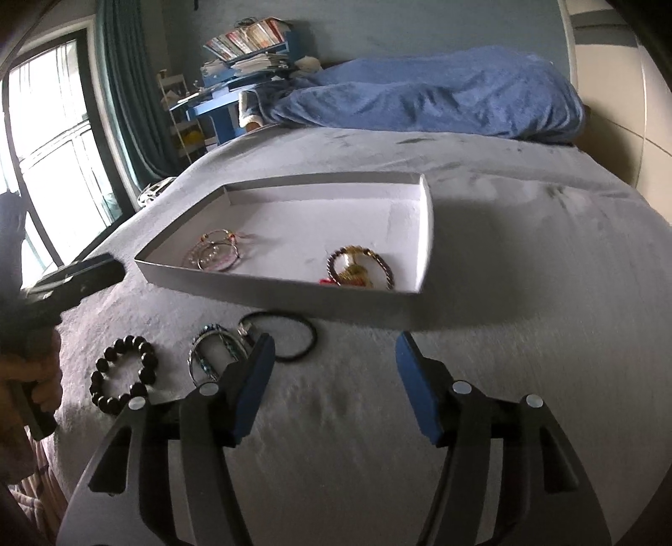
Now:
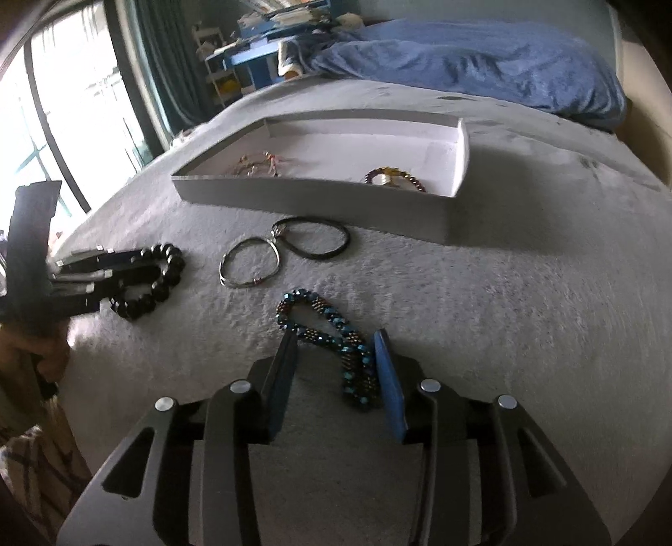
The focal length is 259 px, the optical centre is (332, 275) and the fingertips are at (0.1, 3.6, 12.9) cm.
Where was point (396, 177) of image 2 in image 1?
[359, 254]
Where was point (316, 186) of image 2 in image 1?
[278, 284]
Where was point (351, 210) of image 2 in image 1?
[316, 305]
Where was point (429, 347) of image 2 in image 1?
[402, 445]
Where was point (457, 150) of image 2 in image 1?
[420, 212]
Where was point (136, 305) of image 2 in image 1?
[117, 403]
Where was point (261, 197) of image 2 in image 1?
[224, 290]
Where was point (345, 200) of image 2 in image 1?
[310, 297]
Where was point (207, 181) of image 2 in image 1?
[169, 269]
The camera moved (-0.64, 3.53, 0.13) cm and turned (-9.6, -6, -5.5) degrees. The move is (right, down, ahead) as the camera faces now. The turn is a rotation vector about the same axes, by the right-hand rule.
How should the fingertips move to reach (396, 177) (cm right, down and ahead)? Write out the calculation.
Match in image 1: (359, 254)
Lens distortion: too large to triangulate
Depth ≈ 21.1 cm
Right of the camera ≈ 5.6 cm
Down from the camera ≈ -8.6 cm
Offset = (right, down, depth) - fingertips = (5.6, -8.6, 21.1) - (0.1, 3.6, 12.9) = (5.5, -12.2, 8.2) cm
If I closed now, would that point be between the fingertips? no
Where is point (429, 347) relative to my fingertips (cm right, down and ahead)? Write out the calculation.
Match in image 1: (402, 445)
Lens distortion: too large to triangulate
Depth ≈ 11.2 cm
Right of the camera ≈ 4.5 cm
Down from the camera ≈ 3.4 cm
Offset = (right, down, depth) - fingertips = (4.5, 3.4, 11.2) - (0.1, 3.6, 12.9) = (4.4, -0.2, -1.7) cm
If I closed now, would that point be between the fingertips? maybe
